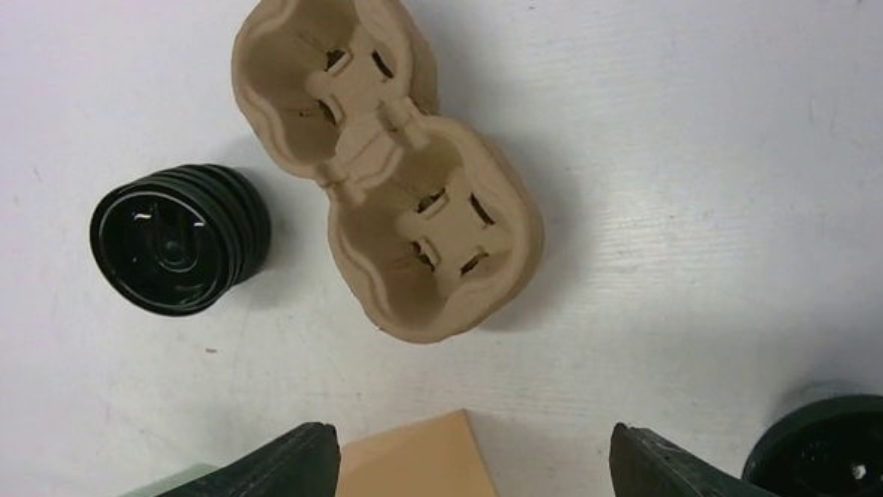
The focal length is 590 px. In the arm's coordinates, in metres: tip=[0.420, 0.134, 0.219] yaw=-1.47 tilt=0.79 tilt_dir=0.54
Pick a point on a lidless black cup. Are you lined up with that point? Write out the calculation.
Lidless black cup: at (181, 234)
Spot straight below the gripper: (615, 308)
Gap right in the image ~ -0.270 m
Gap up in the image ~ 0.042 m
Image right, in the arm's axes = (cos(yaw), sin(yaw)) = (cos(-1.47), sin(-1.47)) = (0.101, -0.995)
Image up, in the arm's axes = (-sin(yaw), cos(yaw)) = (0.995, 0.101)
Move = gap right * image right + gap up * image up = -0.270 * (0.101, -0.995) + 0.042 * (0.995, 0.101) = (0.015, 0.273) m
Target = tip + move = (0.420, 0.134) + (0.015, 0.273) = (0.435, 0.407) m
Length of the move = sqrt(0.015**2 + 0.273**2) = 0.273 m
Lined up (within 0.02 m)? 0.273 >= 0.02, so no
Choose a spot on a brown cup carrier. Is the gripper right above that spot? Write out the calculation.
Brown cup carrier: at (434, 216)
Spot straight below the gripper: (615, 308)
Gap right in the image ~ -0.103 m
Gap up in the image ~ 0.053 m
Image right, in the arm's axes = (cos(yaw), sin(yaw)) = (cos(-1.47), sin(-1.47)) = (0.101, -0.995)
Image up, in the arm's axes = (-sin(yaw), cos(yaw)) = (0.995, 0.101)
Move = gap right * image right + gap up * image up = -0.103 * (0.101, -0.995) + 0.053 * (0.995, 0.101) = (0.042, 0.108) m
Target = tip + move = (0.420, 0.134) + (0.042, 0.108) = (0.462, 0.242) m
Length of the move = sqrt(0.042**2 + 0.108**2) = 0.116 m
Lined up (within 0.02 m)? 0.116 >= 0.02, so no
